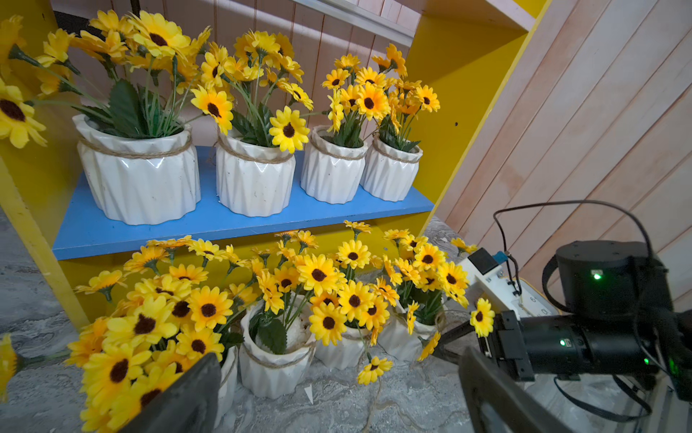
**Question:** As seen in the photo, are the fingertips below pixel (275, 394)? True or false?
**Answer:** false

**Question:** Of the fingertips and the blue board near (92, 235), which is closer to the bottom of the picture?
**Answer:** the fingertips

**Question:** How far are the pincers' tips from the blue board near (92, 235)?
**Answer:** approximately 25.1 centimeters

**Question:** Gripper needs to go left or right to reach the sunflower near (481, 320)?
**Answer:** right

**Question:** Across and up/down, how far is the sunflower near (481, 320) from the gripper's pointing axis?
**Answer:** right by 16.3 centimeters, down by 13.4 centimeters

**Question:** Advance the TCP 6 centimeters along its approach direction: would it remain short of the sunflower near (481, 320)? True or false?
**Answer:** true

